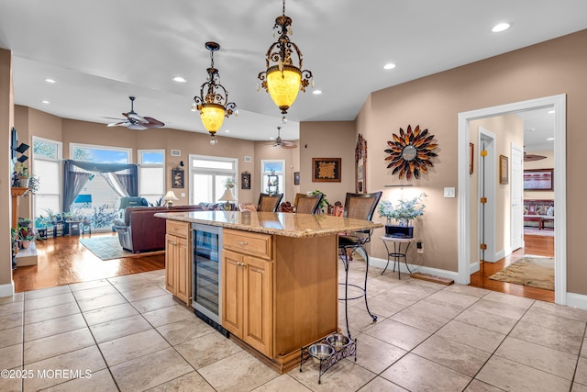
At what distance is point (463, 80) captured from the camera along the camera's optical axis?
146 inches

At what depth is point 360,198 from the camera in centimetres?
295

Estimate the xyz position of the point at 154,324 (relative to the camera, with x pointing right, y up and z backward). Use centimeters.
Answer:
(-119, -110, -254)

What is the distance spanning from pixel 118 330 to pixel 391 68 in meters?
4.10

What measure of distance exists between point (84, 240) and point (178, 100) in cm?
397

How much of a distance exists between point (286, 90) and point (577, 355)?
9.33 feet

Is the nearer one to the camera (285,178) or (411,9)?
(411,9)

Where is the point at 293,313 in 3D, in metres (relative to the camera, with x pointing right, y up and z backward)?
(0.00, -0.77, -1.94)

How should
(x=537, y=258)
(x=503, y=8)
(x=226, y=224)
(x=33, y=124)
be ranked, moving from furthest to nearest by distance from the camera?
1. (x=33, y=124)
2. (x=537, y=258)
3. (x=503, y=8)
4. (x=226, y=224)

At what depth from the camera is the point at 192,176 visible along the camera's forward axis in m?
9.50

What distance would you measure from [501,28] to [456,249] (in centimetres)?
249

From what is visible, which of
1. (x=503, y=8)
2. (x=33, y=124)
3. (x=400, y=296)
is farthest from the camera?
(x=33, y=124)

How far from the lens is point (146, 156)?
8906mm

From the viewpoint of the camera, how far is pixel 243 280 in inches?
79.3

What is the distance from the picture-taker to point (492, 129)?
476cm

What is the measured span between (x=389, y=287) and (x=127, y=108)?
6.70 meters

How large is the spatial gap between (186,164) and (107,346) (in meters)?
7.74

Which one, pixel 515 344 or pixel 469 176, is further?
pixel 469 176

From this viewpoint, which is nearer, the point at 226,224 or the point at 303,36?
the point at 226,224

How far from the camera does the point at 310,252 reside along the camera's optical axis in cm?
204

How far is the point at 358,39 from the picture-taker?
3137 mm

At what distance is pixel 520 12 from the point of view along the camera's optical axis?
2633 mm

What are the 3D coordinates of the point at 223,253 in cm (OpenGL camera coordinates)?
(-52, -43, -220)
